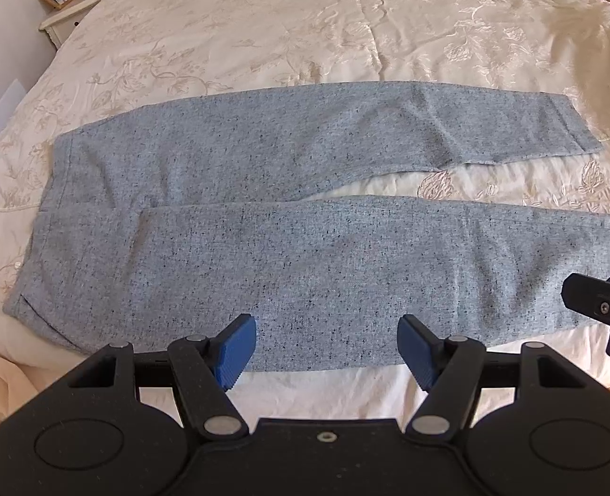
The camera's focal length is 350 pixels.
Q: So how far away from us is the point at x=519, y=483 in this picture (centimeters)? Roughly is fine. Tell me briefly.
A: The camera sees the point at x=519, y=483 at a depth of 4 centimeters.
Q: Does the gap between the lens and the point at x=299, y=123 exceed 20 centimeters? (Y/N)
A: Y
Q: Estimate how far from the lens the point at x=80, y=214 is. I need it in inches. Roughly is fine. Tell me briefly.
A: The depth of the point at x=80, y=214 is 17 inches.
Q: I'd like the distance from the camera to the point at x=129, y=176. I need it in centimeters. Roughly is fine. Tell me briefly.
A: Seen from the camera, the point at x=129, y=176 lies at a depth of 45 centimeters.
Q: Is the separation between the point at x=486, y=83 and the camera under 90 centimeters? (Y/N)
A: Y
